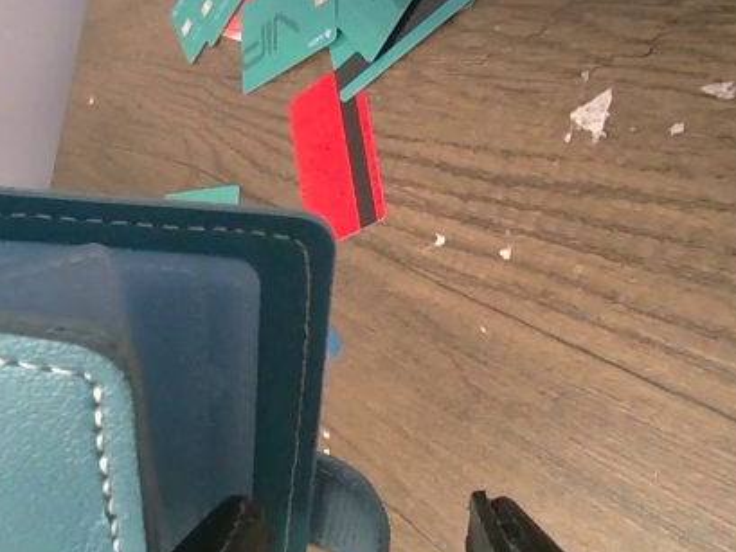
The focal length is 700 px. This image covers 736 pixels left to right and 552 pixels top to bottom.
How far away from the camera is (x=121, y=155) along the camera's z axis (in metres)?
0.517

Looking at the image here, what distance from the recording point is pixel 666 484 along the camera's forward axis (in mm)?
218

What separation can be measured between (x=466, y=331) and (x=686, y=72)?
120 millimetres

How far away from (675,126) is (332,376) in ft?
0.603

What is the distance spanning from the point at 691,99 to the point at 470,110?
0.290ft

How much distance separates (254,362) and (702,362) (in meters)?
0.168

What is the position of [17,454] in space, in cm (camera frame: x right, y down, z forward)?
(-3.6, 1.8, 7.1)

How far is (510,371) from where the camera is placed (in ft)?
0.860

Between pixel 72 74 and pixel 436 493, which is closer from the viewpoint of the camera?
pixel 436 493

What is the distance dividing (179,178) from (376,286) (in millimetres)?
197

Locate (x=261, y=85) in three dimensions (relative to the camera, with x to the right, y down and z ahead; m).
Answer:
(-0.059, -0.106, 0.392)

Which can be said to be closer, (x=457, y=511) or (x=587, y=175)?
(x=587, y=175)

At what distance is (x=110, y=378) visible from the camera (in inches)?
2.64

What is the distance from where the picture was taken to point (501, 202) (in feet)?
0.889

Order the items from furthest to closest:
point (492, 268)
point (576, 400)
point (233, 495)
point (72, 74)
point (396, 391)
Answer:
point (72, 74)
point (396, 391)
point (492, 268)
point (576, 400)
point (233, 495)

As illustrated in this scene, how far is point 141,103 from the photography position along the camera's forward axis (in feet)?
1.645

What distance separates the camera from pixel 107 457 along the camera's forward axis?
0.231ft

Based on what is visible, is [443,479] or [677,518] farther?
[443,479]

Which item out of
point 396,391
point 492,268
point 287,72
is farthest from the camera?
point 287,72

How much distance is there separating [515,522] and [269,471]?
0.036 m

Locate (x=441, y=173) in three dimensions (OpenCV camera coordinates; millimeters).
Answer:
(31, -43, 294)

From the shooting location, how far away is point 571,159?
25.1 centimetres

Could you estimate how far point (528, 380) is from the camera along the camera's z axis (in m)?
0.256
